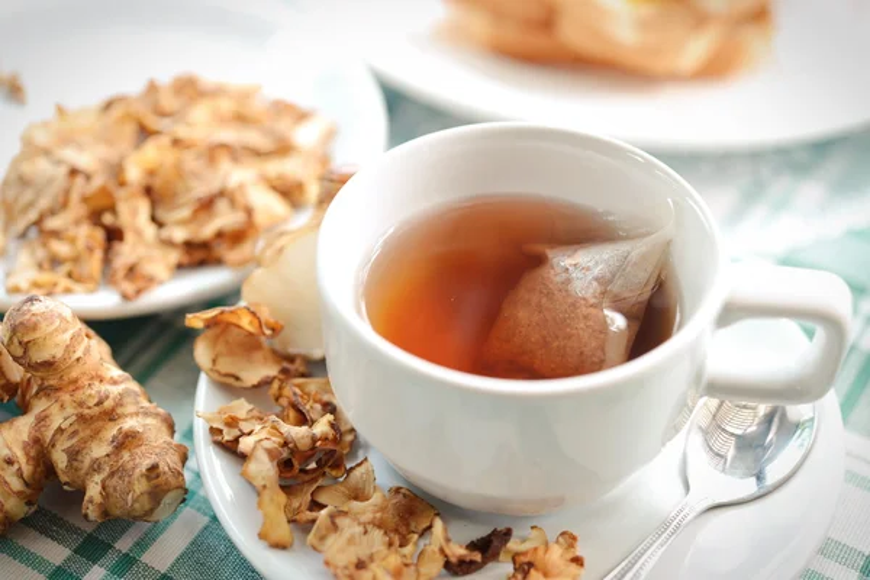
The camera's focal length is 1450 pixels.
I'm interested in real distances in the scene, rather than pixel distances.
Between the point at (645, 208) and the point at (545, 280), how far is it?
Roughly 2.8 centimetres.
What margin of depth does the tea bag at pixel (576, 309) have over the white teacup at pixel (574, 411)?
Roughly 4.4 centimetres.
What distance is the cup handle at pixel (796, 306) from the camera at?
Roughly 29.5 centimetres.
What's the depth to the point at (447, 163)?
Roughly 34.3 centimetres.
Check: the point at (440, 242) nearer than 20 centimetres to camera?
No.
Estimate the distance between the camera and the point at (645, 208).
Roughly 33.1 centimetres.
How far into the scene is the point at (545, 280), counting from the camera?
Roughly 33.5 centimetres.
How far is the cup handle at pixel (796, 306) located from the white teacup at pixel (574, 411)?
Roughly 5.3 centimetres.
